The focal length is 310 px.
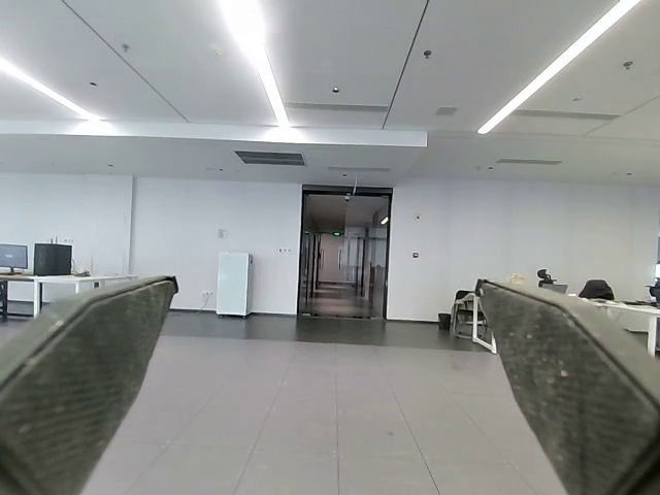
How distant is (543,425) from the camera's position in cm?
6.6

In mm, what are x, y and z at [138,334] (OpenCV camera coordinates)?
(-47, 17, 77)

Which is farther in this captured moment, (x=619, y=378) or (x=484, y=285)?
(x=484, y=285)

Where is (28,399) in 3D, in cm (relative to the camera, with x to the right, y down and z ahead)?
(-4.8, 2.1, 4.9)

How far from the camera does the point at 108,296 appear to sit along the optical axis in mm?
67

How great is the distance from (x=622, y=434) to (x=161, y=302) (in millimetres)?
103

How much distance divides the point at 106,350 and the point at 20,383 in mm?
18

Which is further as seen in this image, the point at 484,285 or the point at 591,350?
the point at 484,285

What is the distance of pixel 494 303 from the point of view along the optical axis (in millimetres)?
85

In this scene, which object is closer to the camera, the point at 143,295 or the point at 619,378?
the point at 619,378

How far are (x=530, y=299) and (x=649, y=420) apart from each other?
3.0 cm

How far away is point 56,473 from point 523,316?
9.8cm

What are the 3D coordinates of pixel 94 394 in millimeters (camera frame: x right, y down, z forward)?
(-46, 25, 62)

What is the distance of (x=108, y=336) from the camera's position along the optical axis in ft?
0.217

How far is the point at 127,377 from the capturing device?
2.85 inches

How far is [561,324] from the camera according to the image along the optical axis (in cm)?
6.2

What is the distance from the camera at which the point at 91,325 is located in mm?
62

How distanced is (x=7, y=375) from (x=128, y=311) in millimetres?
27

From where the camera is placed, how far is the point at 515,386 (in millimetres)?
76

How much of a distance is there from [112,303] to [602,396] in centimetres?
9.5

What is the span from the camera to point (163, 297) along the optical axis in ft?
0.293
